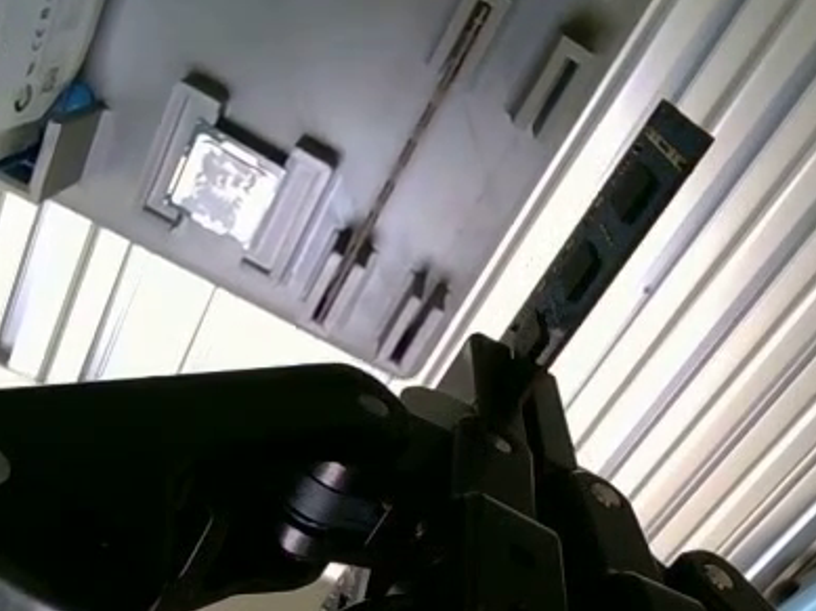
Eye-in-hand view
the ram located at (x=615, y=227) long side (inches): 1.6
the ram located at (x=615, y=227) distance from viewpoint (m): 0.137
